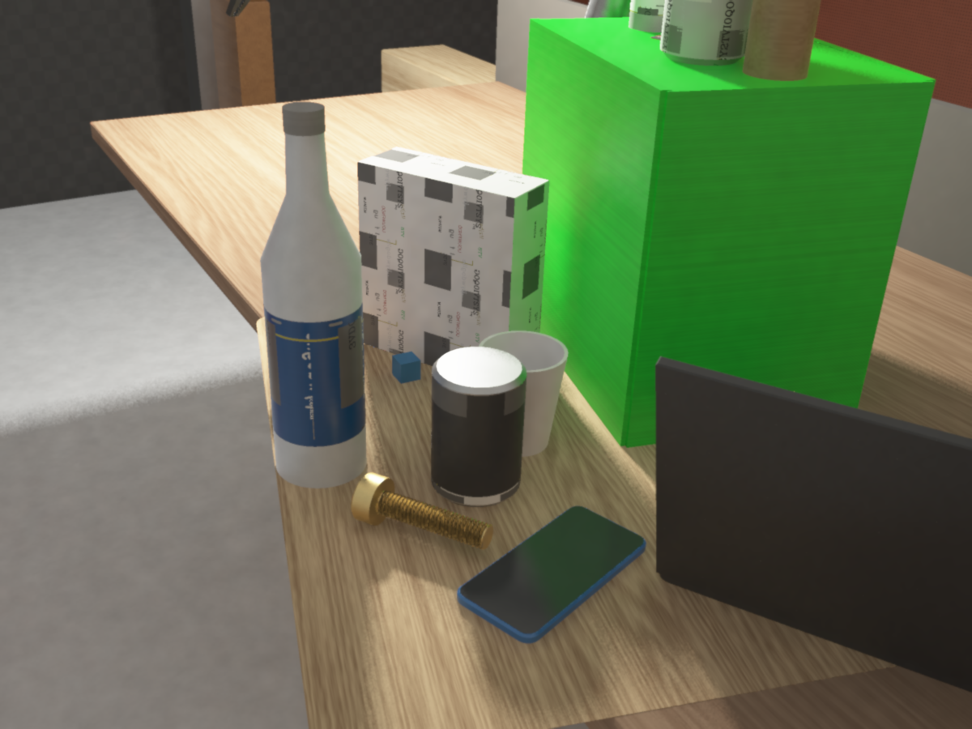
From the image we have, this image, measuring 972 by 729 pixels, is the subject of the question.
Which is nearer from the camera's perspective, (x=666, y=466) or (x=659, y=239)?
(x=666, y=466)

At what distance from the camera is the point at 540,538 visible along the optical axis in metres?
0.77

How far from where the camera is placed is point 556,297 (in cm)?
102.0

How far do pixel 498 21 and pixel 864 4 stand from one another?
1711 mm

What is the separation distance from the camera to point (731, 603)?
716 millimetres

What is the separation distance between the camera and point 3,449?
2308mm

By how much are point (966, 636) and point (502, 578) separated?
0.985 ft

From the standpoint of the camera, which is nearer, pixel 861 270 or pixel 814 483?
pixel 814 483

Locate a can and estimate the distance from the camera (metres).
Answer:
(477, 425), 0.772 metres

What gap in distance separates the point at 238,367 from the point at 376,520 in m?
1.99

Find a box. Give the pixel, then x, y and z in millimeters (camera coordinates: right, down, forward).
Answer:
[448, 252], at (-35, -105, 951)

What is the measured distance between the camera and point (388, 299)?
1.01 m

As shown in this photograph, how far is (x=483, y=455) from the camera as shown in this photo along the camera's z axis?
785 mm

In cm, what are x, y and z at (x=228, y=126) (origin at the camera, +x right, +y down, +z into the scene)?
(-44.7, -41.3, 176.9)

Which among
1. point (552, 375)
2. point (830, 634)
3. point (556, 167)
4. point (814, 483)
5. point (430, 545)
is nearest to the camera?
point (814, 483)

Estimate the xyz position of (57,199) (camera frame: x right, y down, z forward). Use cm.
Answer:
(-158.4, -61.0, 376.6)

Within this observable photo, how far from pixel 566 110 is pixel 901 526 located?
0.51 meters

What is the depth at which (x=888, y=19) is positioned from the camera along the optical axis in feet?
10.46

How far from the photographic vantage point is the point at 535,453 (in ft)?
2.90
